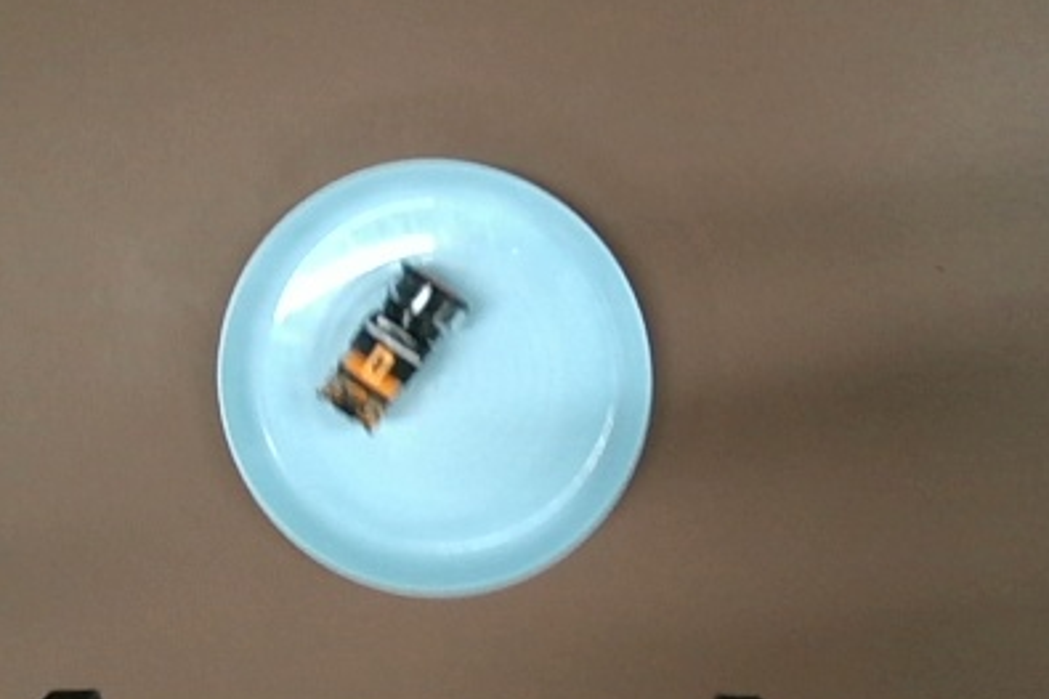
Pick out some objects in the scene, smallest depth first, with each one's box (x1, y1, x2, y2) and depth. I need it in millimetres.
1. small black orange bottle: [319, 263, 467, 431]; 422 mm
2. light blue plate: [218, 159, 651, 595]; 453 mm

